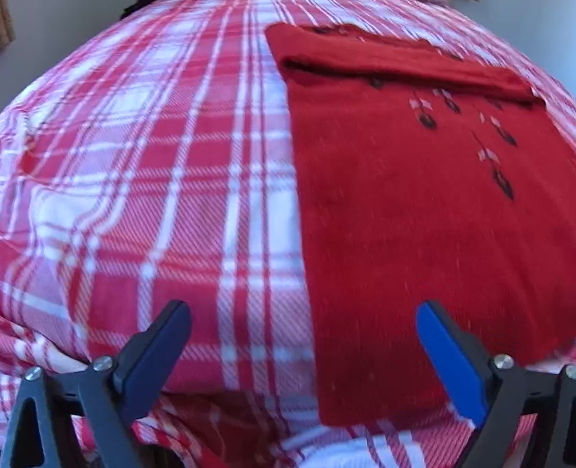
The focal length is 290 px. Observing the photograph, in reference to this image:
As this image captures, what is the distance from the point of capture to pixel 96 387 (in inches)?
2.13

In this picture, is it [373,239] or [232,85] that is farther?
[232,85]

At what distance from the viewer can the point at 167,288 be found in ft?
0.43

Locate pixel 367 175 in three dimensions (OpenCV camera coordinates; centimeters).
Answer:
(5.1, -3.7, 17.6)

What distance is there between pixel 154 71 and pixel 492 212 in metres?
0.39

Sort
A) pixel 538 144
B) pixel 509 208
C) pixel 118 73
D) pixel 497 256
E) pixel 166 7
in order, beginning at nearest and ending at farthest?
pixel 497 256, pixel 509 208, pixel 538 144, pixel 118 73, pixel 166 7

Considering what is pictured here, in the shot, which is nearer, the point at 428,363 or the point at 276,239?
the point at 428,363

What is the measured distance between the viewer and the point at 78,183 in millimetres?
178

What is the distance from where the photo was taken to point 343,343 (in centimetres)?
11.9

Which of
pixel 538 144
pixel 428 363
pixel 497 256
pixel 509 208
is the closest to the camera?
pixel 428 363

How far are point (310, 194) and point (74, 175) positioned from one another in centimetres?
19.0

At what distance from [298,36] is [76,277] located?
0.34 metres

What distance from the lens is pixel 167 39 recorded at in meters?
0.38

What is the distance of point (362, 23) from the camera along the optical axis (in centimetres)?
44.7

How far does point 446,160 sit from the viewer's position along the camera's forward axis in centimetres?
18.8

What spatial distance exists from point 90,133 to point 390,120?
0.28 meters

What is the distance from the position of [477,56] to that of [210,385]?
692 millimetres

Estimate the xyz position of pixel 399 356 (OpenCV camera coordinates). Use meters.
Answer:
(0.050, 0.057, 0.116)

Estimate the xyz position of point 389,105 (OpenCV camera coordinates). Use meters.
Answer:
(0.092, -0.117, 0.231)

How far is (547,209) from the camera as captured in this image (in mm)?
163

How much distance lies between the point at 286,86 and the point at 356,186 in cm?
15.3

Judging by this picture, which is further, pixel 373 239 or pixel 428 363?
pixel 373 239

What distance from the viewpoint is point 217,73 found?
0.920ft
